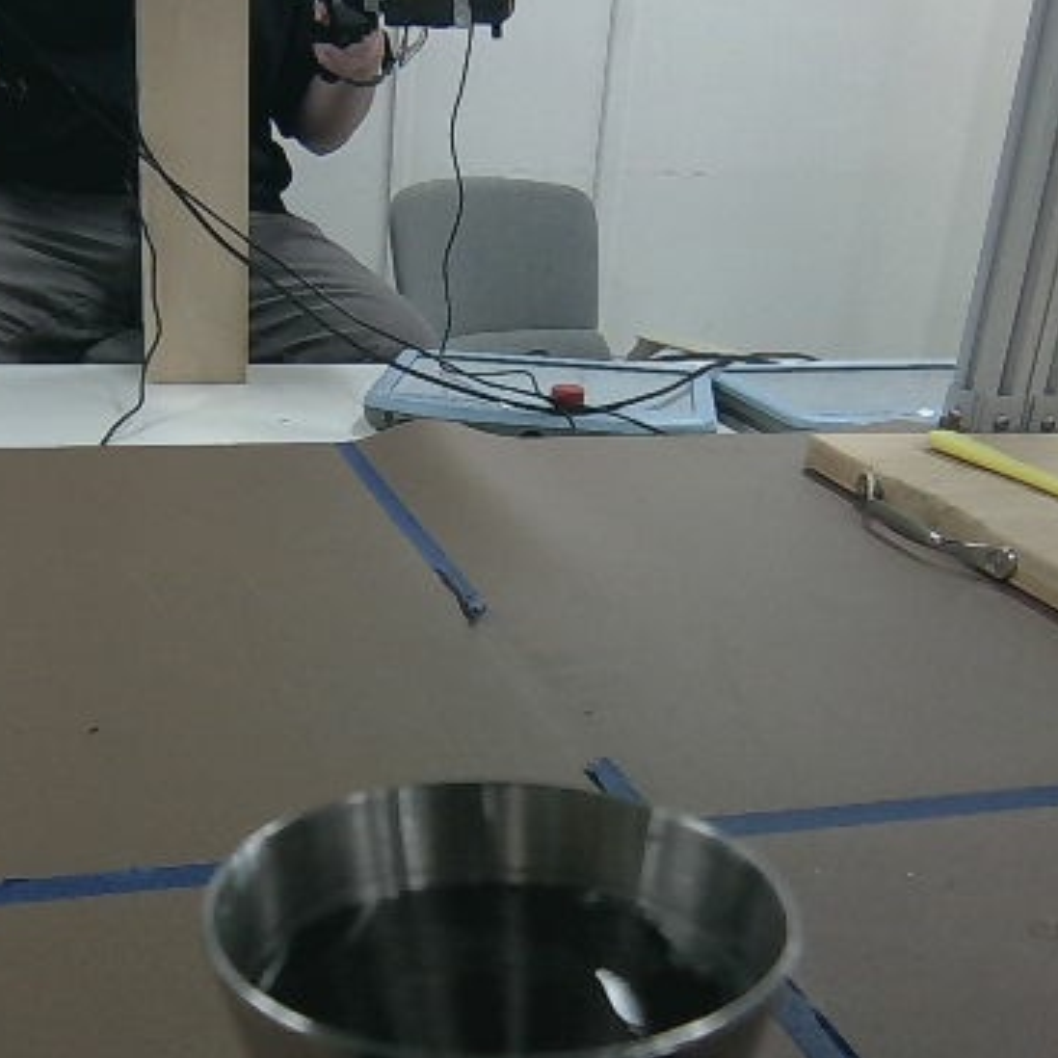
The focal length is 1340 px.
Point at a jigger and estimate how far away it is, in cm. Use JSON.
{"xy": [501, 987], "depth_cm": 12.3}
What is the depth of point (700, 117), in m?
2.67
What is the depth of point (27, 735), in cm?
39.9
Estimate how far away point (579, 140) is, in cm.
262.0
